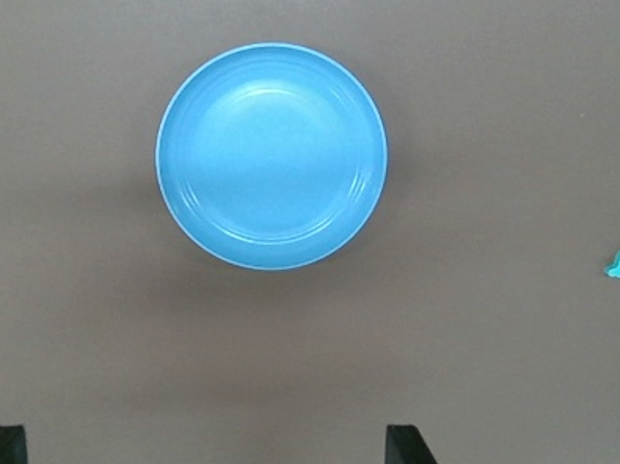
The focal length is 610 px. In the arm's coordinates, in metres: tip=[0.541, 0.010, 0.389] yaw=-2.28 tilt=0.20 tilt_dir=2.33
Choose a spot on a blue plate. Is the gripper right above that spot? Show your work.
Blue plate: at (270, 154)
Going straight down, the gripper lands at: (242, 154)
Error right in the image ~ 0.024 m
Error up in the image ~ 0.000 m
Image right, in the arm's axes = (cos(yaw), sin(yaw)) = (cos(-2.28), sin(-2.28)) = (-0.651, -0.759)
Image up, in the arm's axes = (-sin(yaw), cos(yaw)) = (0.759, -0.651)
Move = error right * image right + error up * image up = 0.024 * (-0.651, -0.759) + 0.000 * (0.759, -0.651) = (-0.016, -0.018) m
Goal = tip + move = (0.541, 0.010) + (-0.016, -0.018) = (0.525, -0.008) m
Length of the move = sqrt((-0.016)**2 + (-0.018)**2) = 0.024 m
Lined up (within 0.02 m)? 0.024 >= 0.02, so no
